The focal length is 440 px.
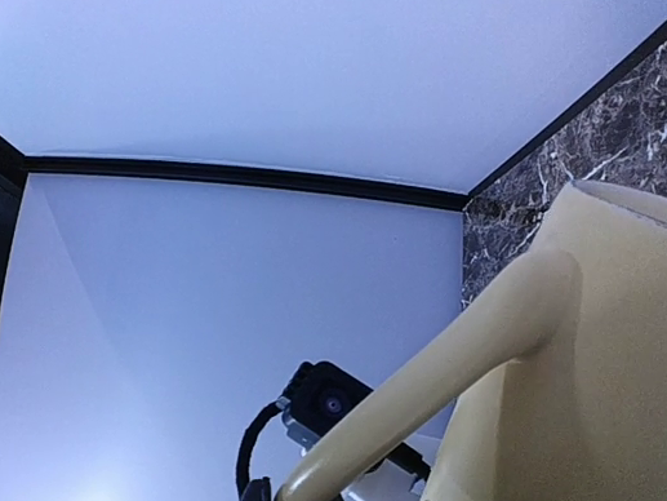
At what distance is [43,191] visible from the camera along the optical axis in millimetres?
806

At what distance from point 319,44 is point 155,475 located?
769 millimetres

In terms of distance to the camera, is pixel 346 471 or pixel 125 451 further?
pixel 125 451

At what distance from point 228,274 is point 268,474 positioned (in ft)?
1.258

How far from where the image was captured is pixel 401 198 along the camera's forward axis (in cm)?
87.9

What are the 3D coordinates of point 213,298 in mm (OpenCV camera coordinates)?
(-224, 90, 802)

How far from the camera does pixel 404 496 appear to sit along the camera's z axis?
0.571 ft

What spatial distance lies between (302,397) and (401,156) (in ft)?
2.054

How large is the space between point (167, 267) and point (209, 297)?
0.337ft

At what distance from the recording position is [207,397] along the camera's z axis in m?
0.758

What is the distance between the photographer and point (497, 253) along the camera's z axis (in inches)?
26.89

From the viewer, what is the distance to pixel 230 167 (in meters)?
0.845

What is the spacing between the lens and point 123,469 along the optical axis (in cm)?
70.1

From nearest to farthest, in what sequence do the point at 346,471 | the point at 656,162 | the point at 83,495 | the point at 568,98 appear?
the point at 346,471 < the point at 656,162 < the point at 568,98 < the point at 83,495

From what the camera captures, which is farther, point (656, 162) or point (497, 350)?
point (656, 162)

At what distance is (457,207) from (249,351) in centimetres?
50.7

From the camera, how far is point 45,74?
51.6 centimetres

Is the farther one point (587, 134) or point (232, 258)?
point (232, 258)

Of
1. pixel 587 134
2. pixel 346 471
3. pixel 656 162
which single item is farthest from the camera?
pixel 587 134

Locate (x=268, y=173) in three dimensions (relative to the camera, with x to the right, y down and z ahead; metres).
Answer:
(-0.125, -0.151, 0.853)

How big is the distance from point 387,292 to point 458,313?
0.497 ft

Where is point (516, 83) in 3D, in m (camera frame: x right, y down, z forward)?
(0.235, -0.212, 0.505)

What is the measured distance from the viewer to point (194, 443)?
2.406 feet
